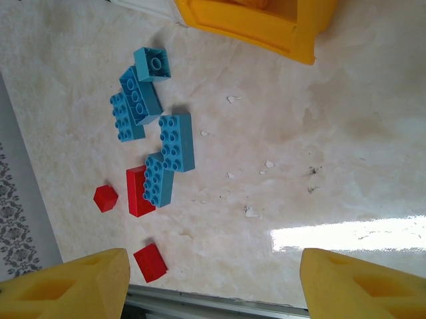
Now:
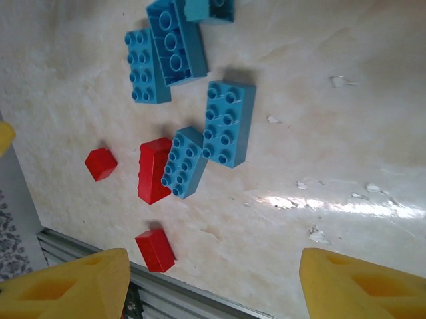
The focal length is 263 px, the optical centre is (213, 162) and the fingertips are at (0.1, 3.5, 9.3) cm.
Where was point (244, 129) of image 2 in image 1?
[186, 142]
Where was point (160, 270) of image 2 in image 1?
[155, 279]
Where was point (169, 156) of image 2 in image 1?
[145, 175]
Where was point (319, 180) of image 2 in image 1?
[239, 168]
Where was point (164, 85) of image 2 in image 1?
[135, 124]
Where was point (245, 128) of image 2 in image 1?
[186, 142]
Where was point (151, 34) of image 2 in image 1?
[124, 94]
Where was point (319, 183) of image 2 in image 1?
[240, 170]
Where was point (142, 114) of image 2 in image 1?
[129, 152]
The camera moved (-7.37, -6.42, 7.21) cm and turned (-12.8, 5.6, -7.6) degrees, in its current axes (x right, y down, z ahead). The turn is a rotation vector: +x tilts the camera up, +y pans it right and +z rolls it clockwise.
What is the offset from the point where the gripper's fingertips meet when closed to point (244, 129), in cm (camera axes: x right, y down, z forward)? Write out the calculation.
In image 1: (186, 142)
Lens distortion: small
Corrected for the turn = (186, 142) rotated by (12.8, -5.6, 7.6) degrees = (165, 75)
Disparity in x = 165 - 244 = -79 px
Pixels from centre = 165 - 213 = -48 px
Depth = (focal length * move right - pixels from centre * move ahead) / disparity = (263 * (-7.37) - (-48) * 7.21) / (-79) = (-1938.31 - (-346.08)) / (-79) = -1592.23 / (-79) = 20.2 cm
Right of the camera = (x - centre x) * depth / focal length = (244 - 213) * 20.2 / 263 = 2.4 cm
Down from the camera = (y - centre y) * depth / focal length = (129 - 162) * 20.2 / 263 = -2.5 cm
From the fingertips = (right, down, depth) - fingertips = (2.4, -2.5, 20.2) - (0.1, 3.5, 9.3) = (2.3, -6.0, 10.9) cm
Between the fingers? no
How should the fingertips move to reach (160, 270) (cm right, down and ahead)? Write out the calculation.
In image 1: (155, 279)
Lens distortion: small
Corrected for the turn = (155, 279) rotated by (12.8, -5.6, 7.6) degrees = (121, 207)
Disparity in y = 207 - 270 = -63 px
Pixels from centre = 207 - 162 = 45 px
Depth = (focal length * move down - pixels from centre * move ahead) / disparity = (263 * (-6.42) - 45 * 7.21) / (-63) = (-1688.46 - 324.45) / (-63) = -2012.91 / (-63) = 32.0 cm
Right of the camera ≈ -6.4 cm
Down from the camera ≈ 13.3 cm
From the fingertips = (right, down, depth) - fingertips = (-6.4, 13.3, 32.0) - (0.1, 3.5, 9.3) = (-6.5, 9.8, 22.7) cm
Between the fingers? no
